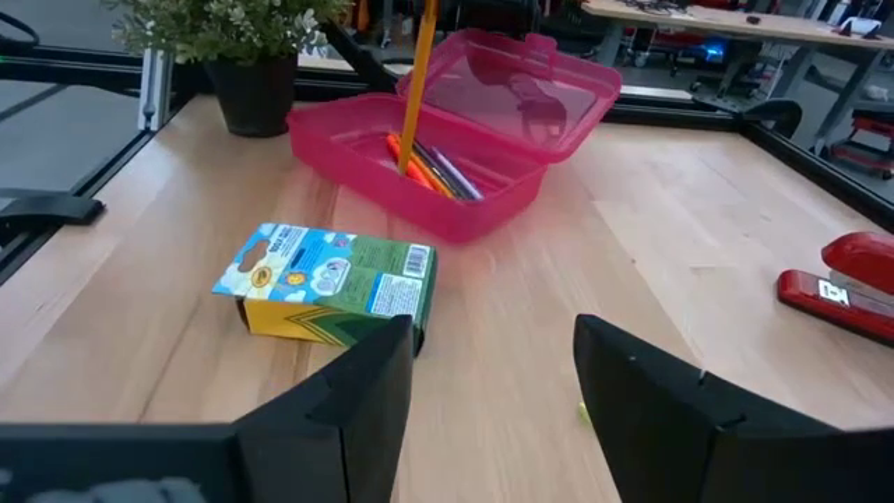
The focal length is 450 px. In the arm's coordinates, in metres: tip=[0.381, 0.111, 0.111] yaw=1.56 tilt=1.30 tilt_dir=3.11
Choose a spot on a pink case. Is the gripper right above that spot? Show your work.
Pink case: pixel (520, 98)
Where the gripper would land: below the picture
Gap right in the picture ≈ 0.065 m
Gap up in the picture ≈ 0.379 m
Picture right, in the arm's axes = (cos(yaw), sin(yaw)) = (cos(1.56), sin(1.56)) = (0.011, 1.000)
Picture up, in the arm's axes = (-sin(yaw), cos(yaw)) = (-1.000, 0.011)
Move = gap right × picture right + gap up × picture up = 0.065 × (0.011, 1.000) + 0.379 × (-1.000, 0.011) = (-0.378, 0.069) m
Goal = tip + move = (0.381, 0.111) + (-0.378, 0.069) = (0.003, 0.180) m
Length of the move = √((-0.378)² + 0.069²) = 0.384 m
Lined up (within 0.02 m)? 0.384 ≥ 0.02, so no
